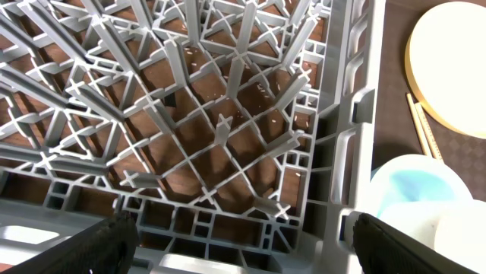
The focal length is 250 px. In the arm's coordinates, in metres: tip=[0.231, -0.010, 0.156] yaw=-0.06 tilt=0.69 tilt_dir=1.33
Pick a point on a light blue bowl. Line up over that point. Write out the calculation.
Light blue bowl: at (414, 179)
Spot straight below the gripper: (220, 205)
Offset right in the picture: about 0.190 m
Offset up in the picture: about 0.027 m
Picture right, in the arm's axes = (cos(yaw), sin(yaw)) = (cos(-0.06), sin(-0.06)) = (0.998, -0.060)
Picture up, in the arm's axes = (-sin(yaw), cos(yaw)) = (0.060, 0.998)
Move = offset right * picture right + offset up * picture up = 0.190 * (0.998, -0.060) + 0.027 * (0.060, 0.998) = (0.191, 0.016) m
New position = tip + move = (0.231, -0.010) + (0.191, 0.016) = (0.422, 0.006) m
Distance to move = sqrt(0.191^2 + 0.016^2) = 0.192 m
Lined up before moving (within 0.02 m)? 0.192 >= 0.02, so no
